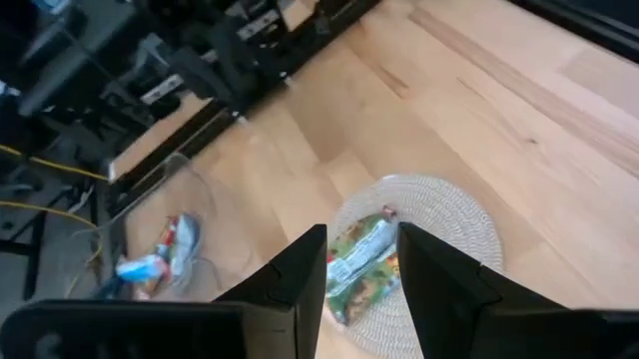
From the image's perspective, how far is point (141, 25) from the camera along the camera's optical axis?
0.714 meters

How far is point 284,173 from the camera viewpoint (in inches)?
19.42

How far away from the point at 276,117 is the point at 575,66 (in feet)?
1.359

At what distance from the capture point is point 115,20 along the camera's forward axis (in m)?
0.706

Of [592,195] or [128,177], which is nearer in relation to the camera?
[592,195]

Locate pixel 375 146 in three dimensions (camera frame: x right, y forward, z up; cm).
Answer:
(7.3, 43.8, 5.0)

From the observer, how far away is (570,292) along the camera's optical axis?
11.11 inches

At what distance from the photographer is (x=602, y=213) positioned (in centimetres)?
29.5

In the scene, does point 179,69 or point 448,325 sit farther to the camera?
point 179,69

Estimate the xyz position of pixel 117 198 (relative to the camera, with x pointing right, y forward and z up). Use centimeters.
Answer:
(-40.8, 63.8, -3.2)

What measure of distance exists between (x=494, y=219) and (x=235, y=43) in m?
0.329

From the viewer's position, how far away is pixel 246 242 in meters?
0.471

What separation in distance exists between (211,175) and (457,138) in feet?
1.324

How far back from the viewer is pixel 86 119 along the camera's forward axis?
2.734 ft

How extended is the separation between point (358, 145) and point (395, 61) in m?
0.147

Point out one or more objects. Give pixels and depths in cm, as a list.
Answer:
- green-and-white bar (361, 261): 35.3 cm

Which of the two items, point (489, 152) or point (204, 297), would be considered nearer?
point (489, 152)

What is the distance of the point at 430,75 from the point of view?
44.5 cm
